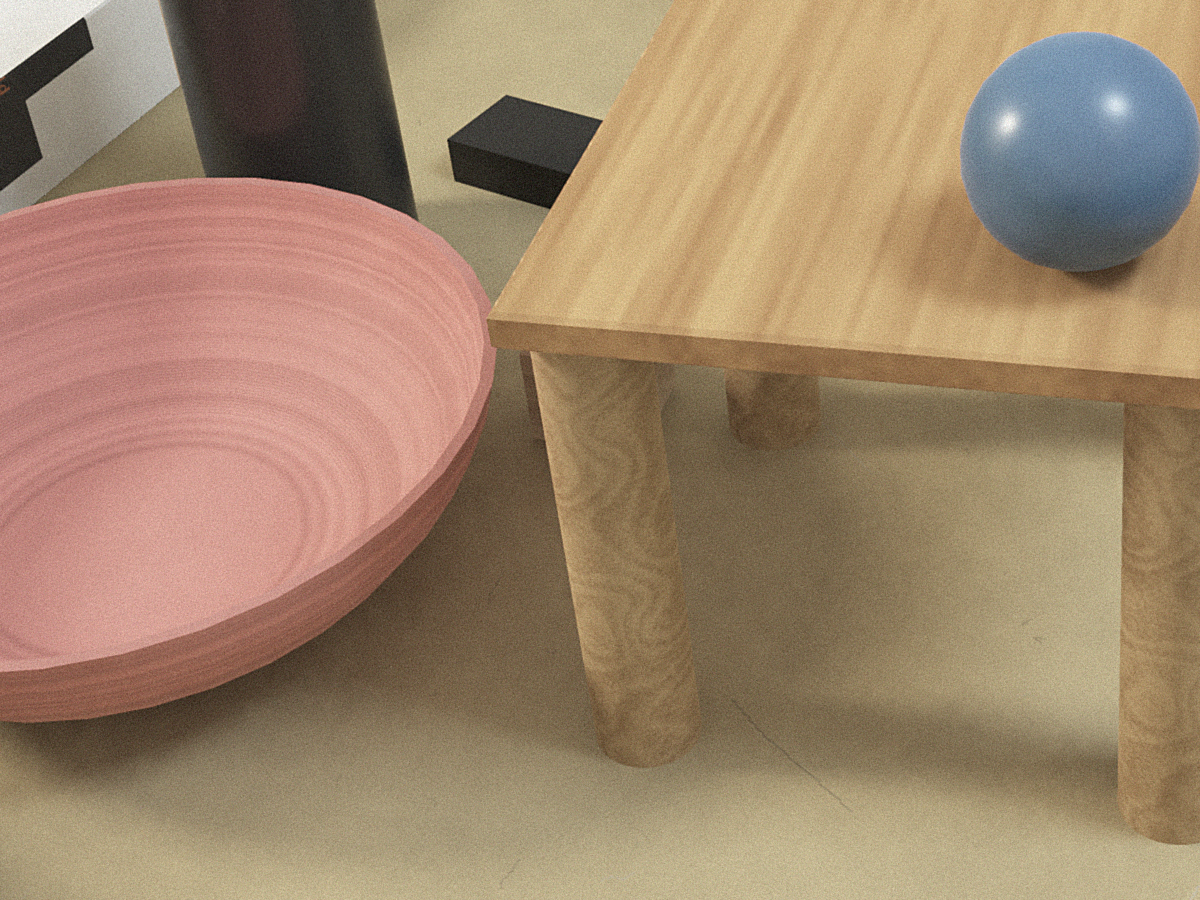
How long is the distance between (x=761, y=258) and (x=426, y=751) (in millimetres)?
138

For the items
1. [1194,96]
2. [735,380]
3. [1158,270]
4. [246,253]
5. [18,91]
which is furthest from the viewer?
[18,91]

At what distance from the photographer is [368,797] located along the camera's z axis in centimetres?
48.6

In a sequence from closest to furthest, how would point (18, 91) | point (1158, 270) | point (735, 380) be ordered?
point (1158, 270) < point (735, 380) < point (18, 91)

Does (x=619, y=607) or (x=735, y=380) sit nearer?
(x=619, y=607)

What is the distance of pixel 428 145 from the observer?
69.3 cm

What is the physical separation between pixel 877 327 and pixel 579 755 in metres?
0.13

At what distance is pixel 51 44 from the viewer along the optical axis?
2.248 feet

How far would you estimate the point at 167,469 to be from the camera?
577 mm

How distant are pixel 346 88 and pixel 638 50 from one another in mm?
150

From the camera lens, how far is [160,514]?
0.56 metres

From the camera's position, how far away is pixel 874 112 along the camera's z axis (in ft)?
1.50

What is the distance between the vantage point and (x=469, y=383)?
53.6 cm

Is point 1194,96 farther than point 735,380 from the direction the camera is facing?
No

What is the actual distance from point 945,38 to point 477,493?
0.524 feet

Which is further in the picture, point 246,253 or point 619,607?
point 246,253

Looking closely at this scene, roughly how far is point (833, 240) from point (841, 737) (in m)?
0.11

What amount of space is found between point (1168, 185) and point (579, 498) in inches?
4.85

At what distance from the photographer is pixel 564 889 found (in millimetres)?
460

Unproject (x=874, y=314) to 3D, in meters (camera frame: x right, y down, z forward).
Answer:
(0.047, -0.023, 0.403)

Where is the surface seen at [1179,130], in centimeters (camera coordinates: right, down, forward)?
(9.4, -5.2, 38.4)

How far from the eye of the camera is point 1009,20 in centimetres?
47.8

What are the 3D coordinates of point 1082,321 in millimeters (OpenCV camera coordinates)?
(80, -21, 394)
